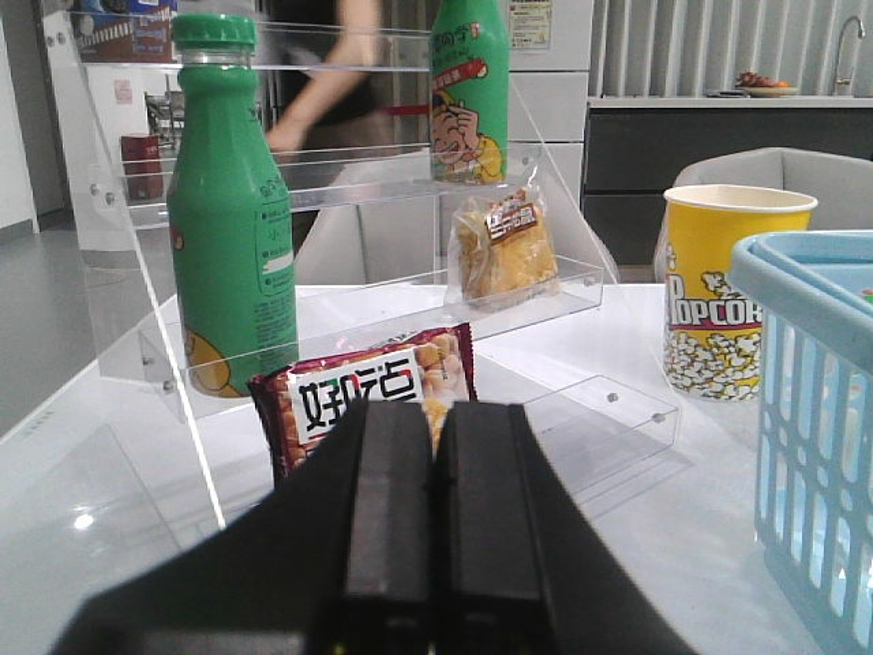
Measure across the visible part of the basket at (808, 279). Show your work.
Real span ≈ 20.7 cm
Edge pixels: (800, 232), (800, 613)
Apparent span = 613 - 232 = 381 px
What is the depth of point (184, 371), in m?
0.369
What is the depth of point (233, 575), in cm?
6.6
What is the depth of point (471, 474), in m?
0.090
